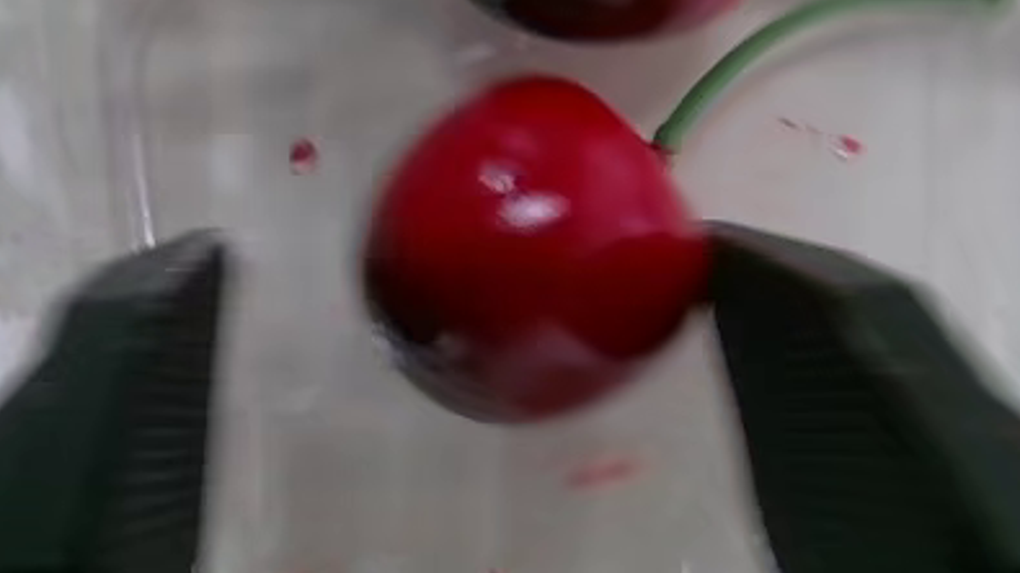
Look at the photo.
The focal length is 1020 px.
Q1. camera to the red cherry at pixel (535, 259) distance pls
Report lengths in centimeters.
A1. Approx. 8.7 centimeters.

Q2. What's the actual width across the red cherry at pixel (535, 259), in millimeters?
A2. Approx. 29 millimeters.

